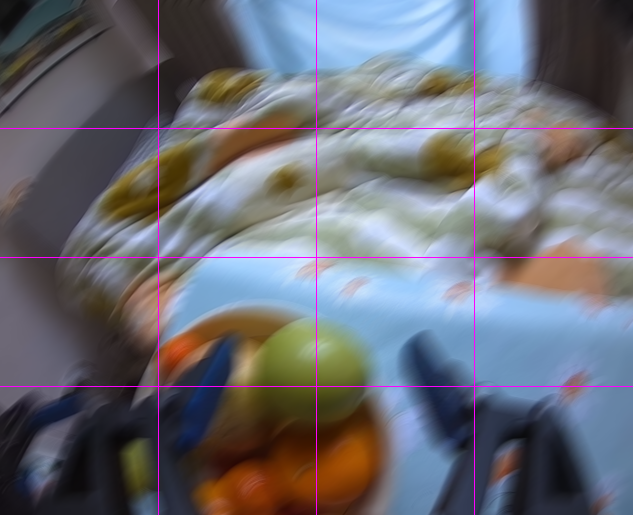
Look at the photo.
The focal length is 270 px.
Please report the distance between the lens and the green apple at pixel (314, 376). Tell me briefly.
10.2 centimetres.
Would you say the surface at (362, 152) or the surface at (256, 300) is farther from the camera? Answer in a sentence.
That's the surface at (362, 152).
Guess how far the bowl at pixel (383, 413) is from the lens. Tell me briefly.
11.8 centimetres.
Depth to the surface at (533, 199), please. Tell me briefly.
31.4 centimetres from the camera.
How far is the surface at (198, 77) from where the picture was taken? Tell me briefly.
Looks like 103.0 centimetres.
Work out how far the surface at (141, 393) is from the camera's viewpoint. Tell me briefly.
Roughly 16.2 centimetres.
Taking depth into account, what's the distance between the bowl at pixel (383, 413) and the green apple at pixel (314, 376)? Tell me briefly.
Just about 5.0 centimetres.
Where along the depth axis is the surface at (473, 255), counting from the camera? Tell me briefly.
29.7 centimetres or so.
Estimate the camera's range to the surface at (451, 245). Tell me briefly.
Maybe 31.7 centimetres.
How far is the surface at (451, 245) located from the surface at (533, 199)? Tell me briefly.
Roughly 18.8 centimetres in a straight line.
